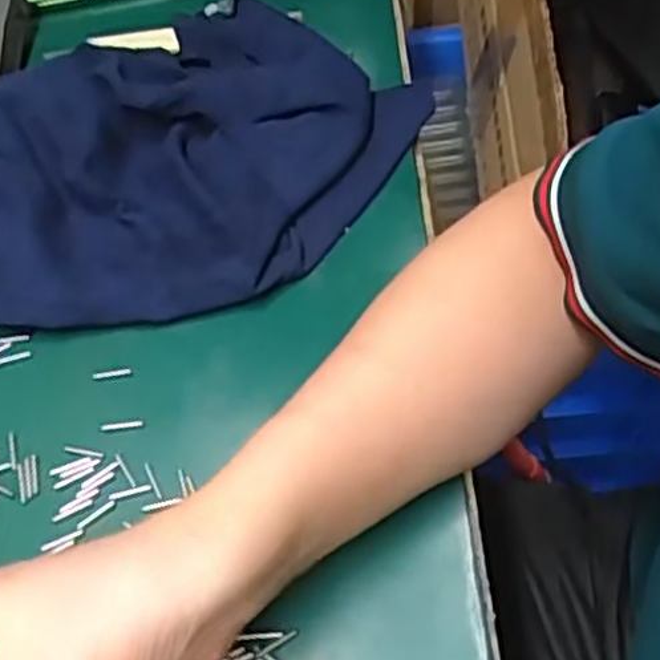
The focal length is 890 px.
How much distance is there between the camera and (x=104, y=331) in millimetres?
405

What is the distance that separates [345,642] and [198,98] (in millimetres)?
262

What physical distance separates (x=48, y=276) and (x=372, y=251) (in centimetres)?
15.2

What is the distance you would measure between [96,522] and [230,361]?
0.284 ft

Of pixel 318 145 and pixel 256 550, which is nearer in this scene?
pixel 256 550

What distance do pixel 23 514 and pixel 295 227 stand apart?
175mm

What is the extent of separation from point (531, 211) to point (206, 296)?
149mm

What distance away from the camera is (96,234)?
1.405 ft

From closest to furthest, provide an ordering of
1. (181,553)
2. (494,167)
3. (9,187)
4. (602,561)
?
(181,553), (9,187), (602,561), (494,167)

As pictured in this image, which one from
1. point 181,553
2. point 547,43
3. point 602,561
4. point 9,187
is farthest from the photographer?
point 547,43

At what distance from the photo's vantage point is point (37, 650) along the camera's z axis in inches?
10.02

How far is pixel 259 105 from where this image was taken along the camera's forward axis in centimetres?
43.7

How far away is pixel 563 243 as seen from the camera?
12.99 inches

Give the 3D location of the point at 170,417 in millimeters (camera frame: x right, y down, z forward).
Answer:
(-68, 37, 382)

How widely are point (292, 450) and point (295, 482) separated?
0.011 meters

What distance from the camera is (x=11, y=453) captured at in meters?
0.380

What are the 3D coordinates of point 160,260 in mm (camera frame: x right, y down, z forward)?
(-80, -33, 419)

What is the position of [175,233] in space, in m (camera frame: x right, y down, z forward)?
(-0.074, -0.047, 0.424)

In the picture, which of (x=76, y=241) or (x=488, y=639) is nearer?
(x=488, y=639)

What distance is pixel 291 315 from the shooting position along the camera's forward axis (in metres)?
0.405

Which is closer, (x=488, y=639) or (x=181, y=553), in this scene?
(x=181, y=553)

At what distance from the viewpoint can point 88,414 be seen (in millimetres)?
387

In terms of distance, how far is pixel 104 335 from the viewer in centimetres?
40.4
